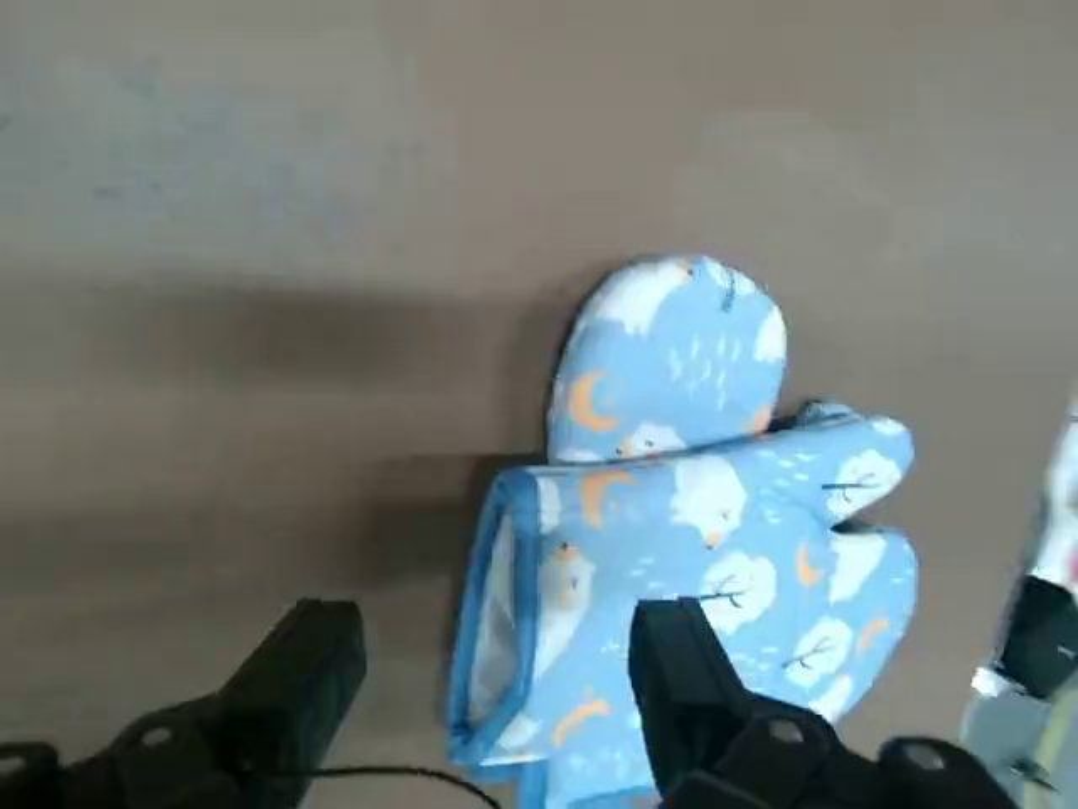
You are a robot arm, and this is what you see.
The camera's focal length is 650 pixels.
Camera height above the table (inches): 9.4
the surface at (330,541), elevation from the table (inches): 0.0
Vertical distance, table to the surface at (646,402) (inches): 0.8
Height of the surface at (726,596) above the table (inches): 1.6
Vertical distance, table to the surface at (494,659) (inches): 1.5
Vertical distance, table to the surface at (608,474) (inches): 1.3
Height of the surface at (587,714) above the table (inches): 1.9
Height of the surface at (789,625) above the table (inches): 1.5
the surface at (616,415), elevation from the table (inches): 0.9
